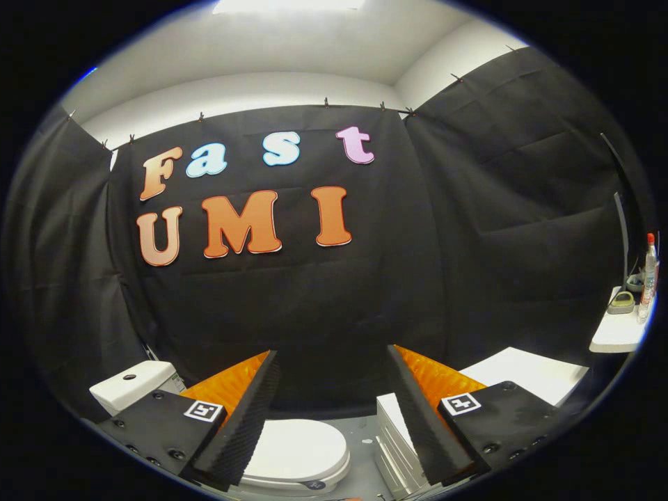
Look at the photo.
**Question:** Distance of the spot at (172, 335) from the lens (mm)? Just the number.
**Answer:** 967

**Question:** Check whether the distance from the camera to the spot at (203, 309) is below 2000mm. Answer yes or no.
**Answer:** Yes

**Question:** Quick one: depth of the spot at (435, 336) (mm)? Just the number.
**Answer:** 1076

